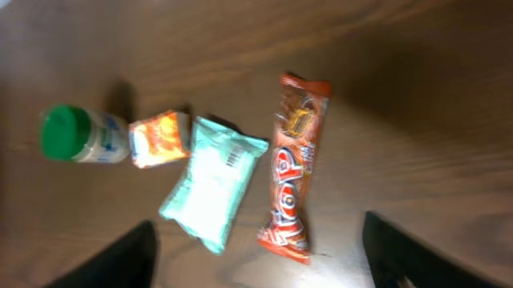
Relative to the end effector, the snack wrapper located at 307,94 falls on the right.
I need to move sideways to line up with the packet located at 202,202, and the move is 54 mm to the left.
Along the camera's viewing axis, the packet located at 202,202 is 269 mm out.
Looking through the wrist camera, the vertical separation between the gripper's forward line and the snack wrapper located at 307,94 is 8 mm up.
